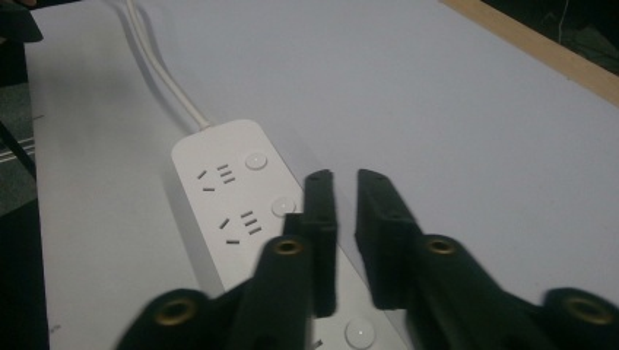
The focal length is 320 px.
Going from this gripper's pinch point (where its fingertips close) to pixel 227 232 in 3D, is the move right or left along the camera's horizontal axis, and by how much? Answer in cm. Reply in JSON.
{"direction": "left", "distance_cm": 5.7}

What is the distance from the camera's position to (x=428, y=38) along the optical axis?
38.5 centimetres

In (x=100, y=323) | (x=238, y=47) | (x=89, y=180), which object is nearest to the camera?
(x=100, y=323)

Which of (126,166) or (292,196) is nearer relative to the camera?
(292,196)

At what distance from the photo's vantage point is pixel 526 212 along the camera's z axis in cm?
24.1

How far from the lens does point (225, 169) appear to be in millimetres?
216

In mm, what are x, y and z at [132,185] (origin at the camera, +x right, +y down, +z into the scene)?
(-136, 9, 242)

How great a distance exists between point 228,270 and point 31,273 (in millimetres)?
145

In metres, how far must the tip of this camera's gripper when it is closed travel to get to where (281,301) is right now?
0.062

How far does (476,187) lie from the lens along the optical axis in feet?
0.832

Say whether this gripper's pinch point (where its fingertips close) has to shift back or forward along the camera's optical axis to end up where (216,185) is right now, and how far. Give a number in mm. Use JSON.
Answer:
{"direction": "forward", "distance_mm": 95}

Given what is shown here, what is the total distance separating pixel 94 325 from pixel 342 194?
0.585 feet

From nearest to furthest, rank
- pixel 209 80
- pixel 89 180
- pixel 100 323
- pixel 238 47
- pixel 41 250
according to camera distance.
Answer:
pixel 100 323 → pixel 41 250 → pixel 89 180 → pixel 209 80 → pixel 238 47

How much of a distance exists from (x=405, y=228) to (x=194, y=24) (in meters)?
0.407

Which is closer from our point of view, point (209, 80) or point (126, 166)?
point (126, 166)

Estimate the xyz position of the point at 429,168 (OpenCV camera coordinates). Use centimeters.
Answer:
(10.0, -0.5, 26.3)

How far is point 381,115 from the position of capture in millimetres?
299

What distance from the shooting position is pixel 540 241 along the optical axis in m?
0.227

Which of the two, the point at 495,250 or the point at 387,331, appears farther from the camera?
the point at 495,250

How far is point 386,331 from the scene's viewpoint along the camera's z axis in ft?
0.517

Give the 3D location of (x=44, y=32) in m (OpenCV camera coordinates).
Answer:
(-0.303, -0.163, 0.361)

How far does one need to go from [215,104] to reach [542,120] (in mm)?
314

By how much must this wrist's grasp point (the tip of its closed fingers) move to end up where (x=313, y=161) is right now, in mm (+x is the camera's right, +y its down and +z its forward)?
(-5, -18, 151)

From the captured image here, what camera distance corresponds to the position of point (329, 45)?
36.8 centimetres

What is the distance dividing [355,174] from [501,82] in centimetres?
21.0

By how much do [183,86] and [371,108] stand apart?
187mm

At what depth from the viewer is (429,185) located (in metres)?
0.252
